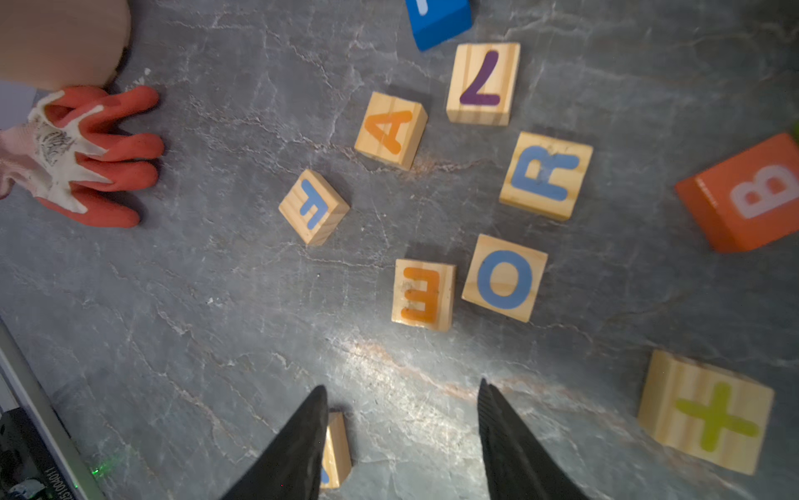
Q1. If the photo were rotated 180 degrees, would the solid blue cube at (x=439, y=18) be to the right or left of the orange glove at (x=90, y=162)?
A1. Left

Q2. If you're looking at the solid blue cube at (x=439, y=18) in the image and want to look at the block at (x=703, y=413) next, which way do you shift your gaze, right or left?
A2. Right

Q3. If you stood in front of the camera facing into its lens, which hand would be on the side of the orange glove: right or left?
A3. Right

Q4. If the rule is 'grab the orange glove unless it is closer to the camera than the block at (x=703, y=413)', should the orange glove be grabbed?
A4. Yes

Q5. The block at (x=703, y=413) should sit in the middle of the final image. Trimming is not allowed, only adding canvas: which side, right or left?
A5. Right

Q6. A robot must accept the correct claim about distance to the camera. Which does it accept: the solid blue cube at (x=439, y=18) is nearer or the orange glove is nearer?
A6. The solid blue cube is nearer

